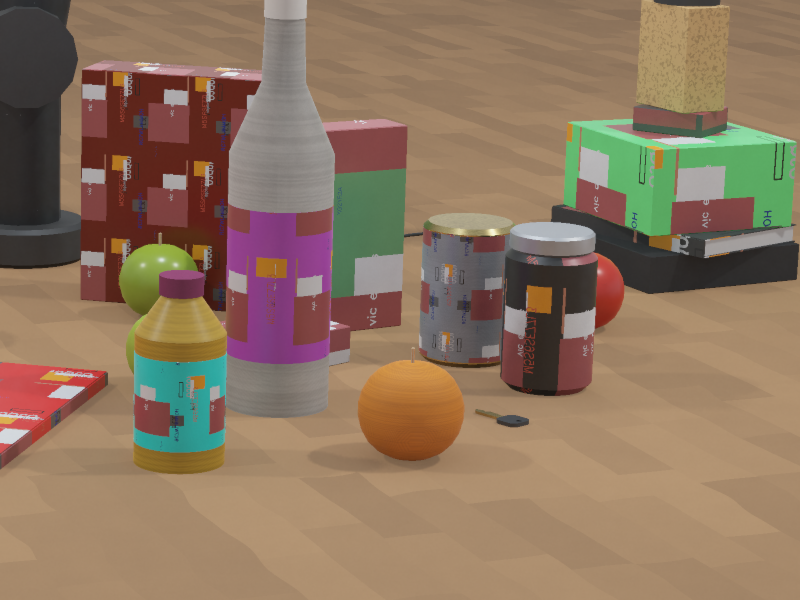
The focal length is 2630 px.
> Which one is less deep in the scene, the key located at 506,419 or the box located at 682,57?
the key
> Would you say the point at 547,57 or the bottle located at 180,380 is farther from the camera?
the point at 547,57
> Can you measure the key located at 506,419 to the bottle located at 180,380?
0.28 metres
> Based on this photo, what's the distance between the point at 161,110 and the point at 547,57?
1.72 metres
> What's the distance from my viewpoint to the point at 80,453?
1.79 metres
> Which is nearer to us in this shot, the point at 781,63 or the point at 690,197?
the point at 690,197
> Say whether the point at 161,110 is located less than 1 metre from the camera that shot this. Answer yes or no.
no
